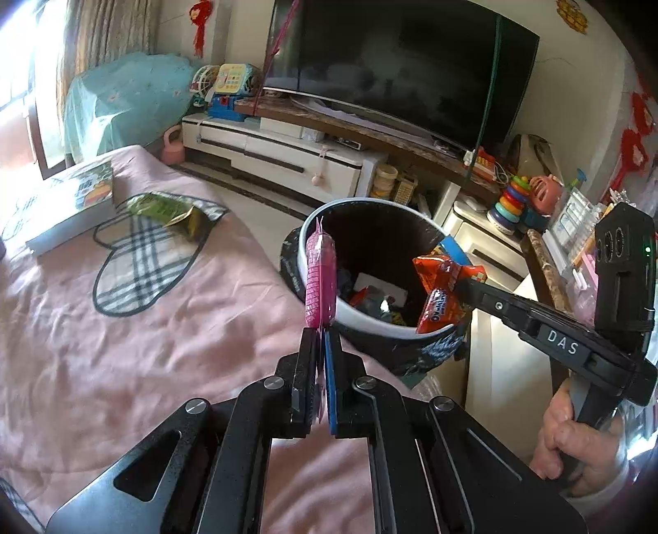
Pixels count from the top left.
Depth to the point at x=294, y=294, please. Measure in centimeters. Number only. 22.4
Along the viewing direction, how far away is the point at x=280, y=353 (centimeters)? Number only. 18.3
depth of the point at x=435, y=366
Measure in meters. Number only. 0.207
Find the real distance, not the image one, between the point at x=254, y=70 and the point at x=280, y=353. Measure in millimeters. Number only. 1465
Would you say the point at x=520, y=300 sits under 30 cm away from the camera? Yes
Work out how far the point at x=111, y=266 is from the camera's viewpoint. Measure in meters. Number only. 0.207
